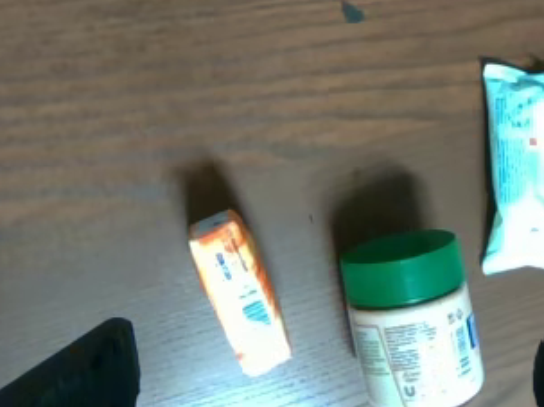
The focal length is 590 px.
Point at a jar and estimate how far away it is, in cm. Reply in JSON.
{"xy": [403, 271], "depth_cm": 29.2}
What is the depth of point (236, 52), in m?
0.330
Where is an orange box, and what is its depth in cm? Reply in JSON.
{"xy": [234, 280], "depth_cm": 27.8}
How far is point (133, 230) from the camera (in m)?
0.315
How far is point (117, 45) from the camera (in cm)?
31.3
